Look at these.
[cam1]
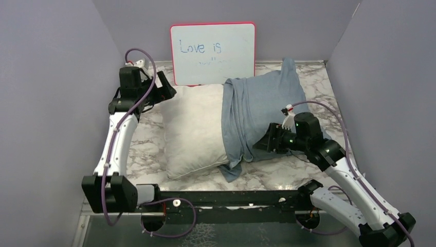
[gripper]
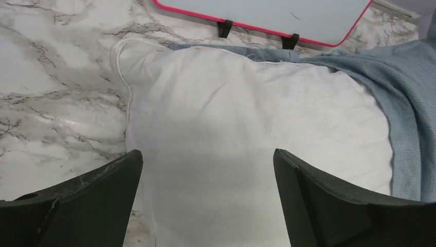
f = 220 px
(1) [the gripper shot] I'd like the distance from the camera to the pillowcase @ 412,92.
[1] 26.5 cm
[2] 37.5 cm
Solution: [1]
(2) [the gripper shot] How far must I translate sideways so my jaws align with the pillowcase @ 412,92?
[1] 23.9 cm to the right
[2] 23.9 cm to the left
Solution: [1]
